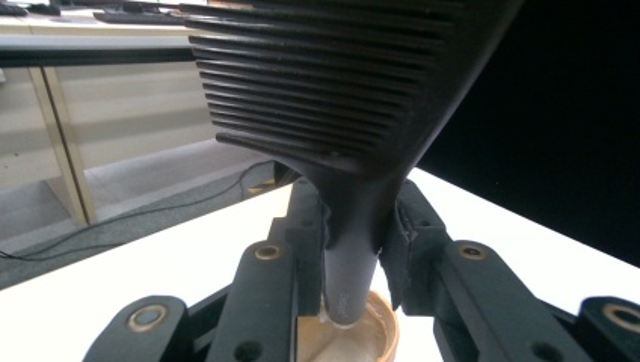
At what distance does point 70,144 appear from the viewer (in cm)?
114.0

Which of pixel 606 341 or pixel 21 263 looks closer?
pixel 606 341

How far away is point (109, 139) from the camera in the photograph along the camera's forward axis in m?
1.226

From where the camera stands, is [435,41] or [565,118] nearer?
[435,41]

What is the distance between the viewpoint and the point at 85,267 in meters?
0.322

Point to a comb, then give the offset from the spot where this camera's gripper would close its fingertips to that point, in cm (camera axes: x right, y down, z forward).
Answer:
[340, 113], offset (-0.5, -2.2, -4.4)

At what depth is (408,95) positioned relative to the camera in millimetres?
64

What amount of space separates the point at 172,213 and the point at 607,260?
1512 mm

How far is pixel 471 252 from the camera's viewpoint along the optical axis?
0.235 feet

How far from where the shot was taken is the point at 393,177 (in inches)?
3.02

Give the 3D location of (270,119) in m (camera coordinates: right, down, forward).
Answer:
(-0.011, -0.014, 0.075)

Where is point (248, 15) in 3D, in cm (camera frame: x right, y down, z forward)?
(-1.4, -3.2, 6.3)

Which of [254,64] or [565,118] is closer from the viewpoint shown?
[254,64]

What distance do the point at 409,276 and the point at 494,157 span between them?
0.867 meters

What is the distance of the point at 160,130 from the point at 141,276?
1173 mm

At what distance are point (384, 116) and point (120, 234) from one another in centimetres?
154.2

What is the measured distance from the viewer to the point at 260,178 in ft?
6.088

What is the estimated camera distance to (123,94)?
3.886ft
